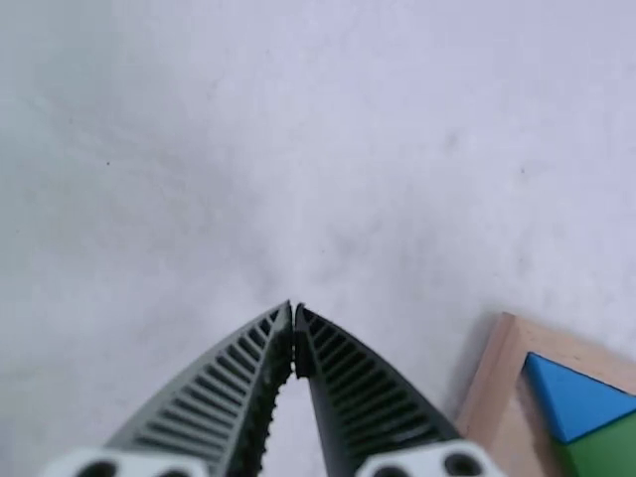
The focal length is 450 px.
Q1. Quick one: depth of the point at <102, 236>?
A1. 14.7cm.

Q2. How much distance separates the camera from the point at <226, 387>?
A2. 9.3cm.

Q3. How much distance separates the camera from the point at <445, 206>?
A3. 15.8cm.

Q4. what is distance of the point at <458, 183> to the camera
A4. 15.9cm.

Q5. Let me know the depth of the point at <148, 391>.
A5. 14.7cm.

